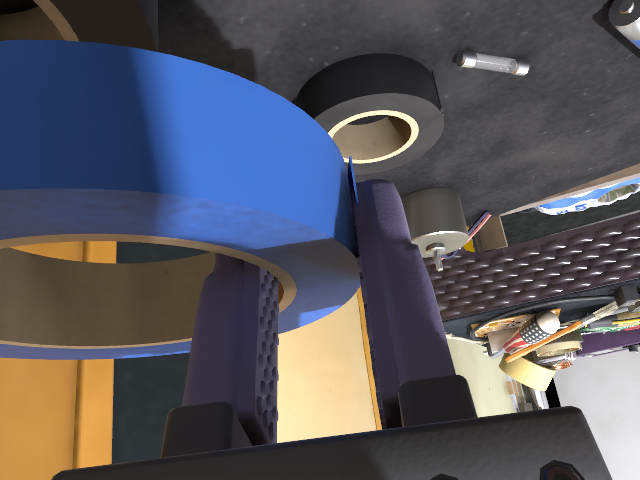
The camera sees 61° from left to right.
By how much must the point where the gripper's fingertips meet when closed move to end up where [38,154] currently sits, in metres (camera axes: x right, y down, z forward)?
(-0.036, -0.006, -0.057)

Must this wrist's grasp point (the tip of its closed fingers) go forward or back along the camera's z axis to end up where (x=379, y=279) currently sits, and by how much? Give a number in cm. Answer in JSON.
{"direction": "back", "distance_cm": 2.9}

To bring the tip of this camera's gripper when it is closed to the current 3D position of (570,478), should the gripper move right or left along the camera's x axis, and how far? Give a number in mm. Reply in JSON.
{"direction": "right", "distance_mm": 30}

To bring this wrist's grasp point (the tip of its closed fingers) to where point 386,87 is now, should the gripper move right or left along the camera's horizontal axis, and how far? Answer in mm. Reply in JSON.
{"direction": "right", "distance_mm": 27}

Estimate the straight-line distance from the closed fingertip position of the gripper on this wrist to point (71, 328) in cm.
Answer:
7.7

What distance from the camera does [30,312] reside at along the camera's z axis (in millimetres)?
145

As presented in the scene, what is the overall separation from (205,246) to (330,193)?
0.026 m

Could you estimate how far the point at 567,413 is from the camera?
0.217ft

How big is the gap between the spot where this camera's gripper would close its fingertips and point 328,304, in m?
0.025

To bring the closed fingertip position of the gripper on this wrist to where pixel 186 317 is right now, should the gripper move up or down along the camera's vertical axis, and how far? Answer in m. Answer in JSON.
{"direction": "down", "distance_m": 0.028}

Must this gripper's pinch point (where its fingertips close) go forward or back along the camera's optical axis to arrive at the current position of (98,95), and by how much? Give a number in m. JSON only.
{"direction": "back", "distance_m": 0.051}

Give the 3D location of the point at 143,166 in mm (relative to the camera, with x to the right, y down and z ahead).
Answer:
(-25, -10, 77)

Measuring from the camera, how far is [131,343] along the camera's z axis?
15.6 cm

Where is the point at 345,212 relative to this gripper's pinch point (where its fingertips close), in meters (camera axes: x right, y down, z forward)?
(0.007, 0.000, -0.020)

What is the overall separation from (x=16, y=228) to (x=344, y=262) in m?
0.059

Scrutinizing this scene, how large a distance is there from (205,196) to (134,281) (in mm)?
94

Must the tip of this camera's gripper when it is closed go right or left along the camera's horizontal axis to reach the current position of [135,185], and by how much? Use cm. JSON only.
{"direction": "left", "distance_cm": 2.4}

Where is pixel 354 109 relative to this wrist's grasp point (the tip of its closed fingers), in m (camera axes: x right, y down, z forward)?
(0.015, -0.045, 0.082)

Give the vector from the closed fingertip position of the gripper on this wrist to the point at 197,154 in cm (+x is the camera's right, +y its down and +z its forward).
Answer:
(-1.7, -0.7, -4.8)

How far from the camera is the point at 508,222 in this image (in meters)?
2.388
